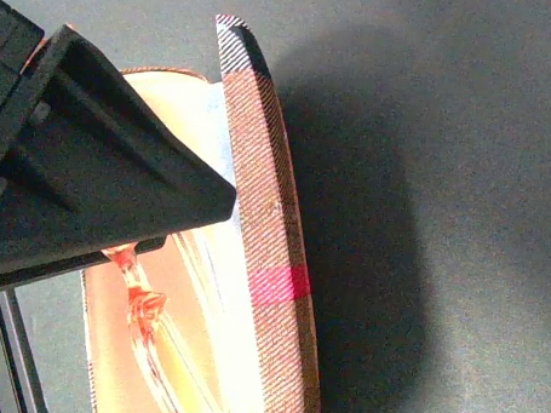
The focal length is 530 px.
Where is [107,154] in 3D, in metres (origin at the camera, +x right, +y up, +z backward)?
(-0.043, 0.014, -0.145)

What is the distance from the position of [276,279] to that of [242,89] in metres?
0.06

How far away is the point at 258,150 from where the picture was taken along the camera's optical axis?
152mm

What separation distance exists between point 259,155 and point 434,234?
0.07 metres

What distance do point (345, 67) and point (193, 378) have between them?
13.1 cm

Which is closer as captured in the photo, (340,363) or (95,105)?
(95,105)

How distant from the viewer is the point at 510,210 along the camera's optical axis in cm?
15.5

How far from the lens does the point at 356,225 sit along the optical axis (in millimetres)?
190

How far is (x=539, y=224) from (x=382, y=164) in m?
0.06

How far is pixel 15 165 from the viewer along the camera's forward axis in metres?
0.13

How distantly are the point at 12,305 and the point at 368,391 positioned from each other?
0.24m

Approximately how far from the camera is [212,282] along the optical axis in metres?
0.21

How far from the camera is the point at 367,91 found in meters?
0.19

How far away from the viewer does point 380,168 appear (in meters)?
0.18

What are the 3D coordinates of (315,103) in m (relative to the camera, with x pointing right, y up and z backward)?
(0.016, 0.040, -0.200)

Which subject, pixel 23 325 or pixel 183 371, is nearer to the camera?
pixel 183 371

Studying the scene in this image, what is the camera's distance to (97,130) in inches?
5.58

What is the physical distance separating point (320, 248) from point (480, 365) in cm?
6.9

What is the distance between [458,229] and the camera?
0.545ft

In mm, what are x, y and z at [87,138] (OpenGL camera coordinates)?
(-47, 18, -141)

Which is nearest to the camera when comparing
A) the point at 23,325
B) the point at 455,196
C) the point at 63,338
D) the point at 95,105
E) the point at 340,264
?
the point at 95,105

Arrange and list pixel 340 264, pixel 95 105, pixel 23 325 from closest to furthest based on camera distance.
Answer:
pixel 95 105
pixel 340 264
pixel 23 325

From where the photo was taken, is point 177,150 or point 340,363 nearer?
point 177,150
